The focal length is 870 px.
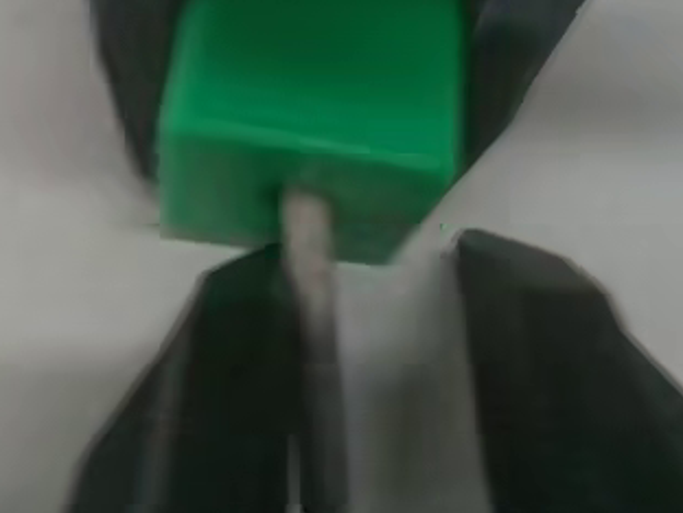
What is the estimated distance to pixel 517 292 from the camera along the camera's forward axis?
0.248ft

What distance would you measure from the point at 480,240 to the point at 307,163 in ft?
0.061

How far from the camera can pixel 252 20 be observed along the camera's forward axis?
0.083m

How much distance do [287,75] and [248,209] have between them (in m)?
0.017

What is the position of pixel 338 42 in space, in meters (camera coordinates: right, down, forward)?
(0.000, -0.021, 0.084)

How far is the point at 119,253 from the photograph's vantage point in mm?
100

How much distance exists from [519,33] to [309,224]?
2.8cm

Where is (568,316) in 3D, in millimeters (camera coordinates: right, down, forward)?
(19, 5, 75)

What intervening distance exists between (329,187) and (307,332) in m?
0.016

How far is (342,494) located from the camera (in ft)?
0.268

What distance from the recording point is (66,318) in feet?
0.318

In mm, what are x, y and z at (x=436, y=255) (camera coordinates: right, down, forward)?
(11, 0, 103)

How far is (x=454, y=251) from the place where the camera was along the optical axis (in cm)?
9.7

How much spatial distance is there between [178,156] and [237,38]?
1.3cm

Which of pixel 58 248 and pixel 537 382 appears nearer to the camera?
pixel 537 382

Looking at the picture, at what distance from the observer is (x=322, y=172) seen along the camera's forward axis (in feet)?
0.277

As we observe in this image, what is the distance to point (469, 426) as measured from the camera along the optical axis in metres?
0.096

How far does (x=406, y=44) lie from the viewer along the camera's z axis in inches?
3.32
